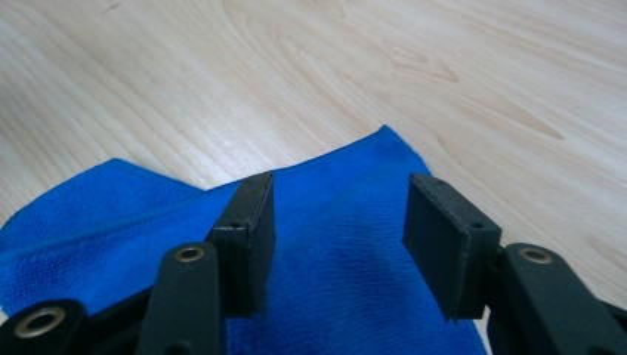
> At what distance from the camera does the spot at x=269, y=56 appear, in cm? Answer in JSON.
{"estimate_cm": 22.9}
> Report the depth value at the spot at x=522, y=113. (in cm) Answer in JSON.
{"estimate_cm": 20.3}
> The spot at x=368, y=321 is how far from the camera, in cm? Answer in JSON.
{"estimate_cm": 13.9}
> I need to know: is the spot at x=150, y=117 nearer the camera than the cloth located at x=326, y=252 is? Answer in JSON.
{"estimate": false}
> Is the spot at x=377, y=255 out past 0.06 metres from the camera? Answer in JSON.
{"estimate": true}
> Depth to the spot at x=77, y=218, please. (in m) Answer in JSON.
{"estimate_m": 0.165}
